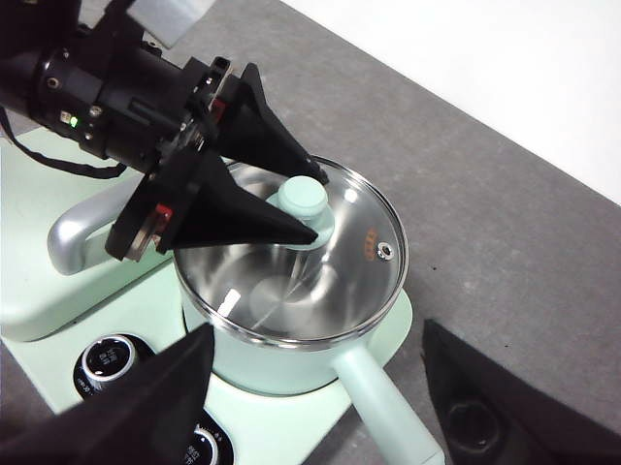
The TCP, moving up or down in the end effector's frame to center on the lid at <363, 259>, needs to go 5.8 centimetres down.
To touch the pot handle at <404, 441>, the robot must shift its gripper 4.7 centimetres right, 12.7 centimetres down and 8.3 centimetres forward.
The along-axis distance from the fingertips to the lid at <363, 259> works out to 17.5 centimetres.
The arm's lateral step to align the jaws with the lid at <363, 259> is 3.1 centimetres right.
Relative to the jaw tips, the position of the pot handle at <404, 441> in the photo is lower.
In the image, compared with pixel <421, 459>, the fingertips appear higher.
